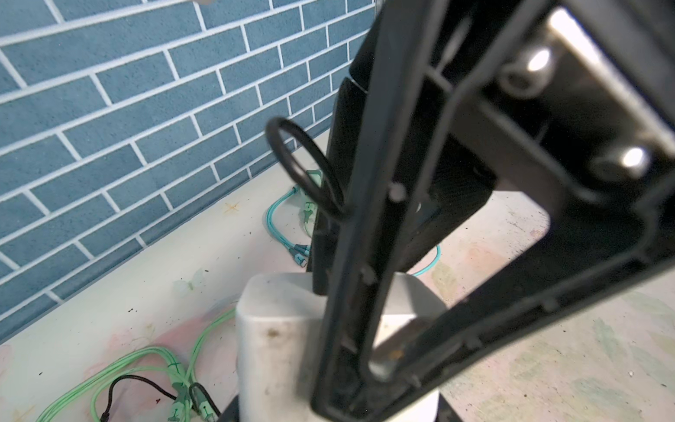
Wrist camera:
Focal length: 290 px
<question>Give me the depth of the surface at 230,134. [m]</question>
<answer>0.518 meters</answer>
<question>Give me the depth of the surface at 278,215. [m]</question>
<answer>0.468 meters</answer>
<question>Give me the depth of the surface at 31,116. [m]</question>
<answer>0.326 meters</answer>
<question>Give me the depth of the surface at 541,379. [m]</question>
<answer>0.269 meters</answer>
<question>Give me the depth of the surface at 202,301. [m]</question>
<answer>0.364 meters</answer>
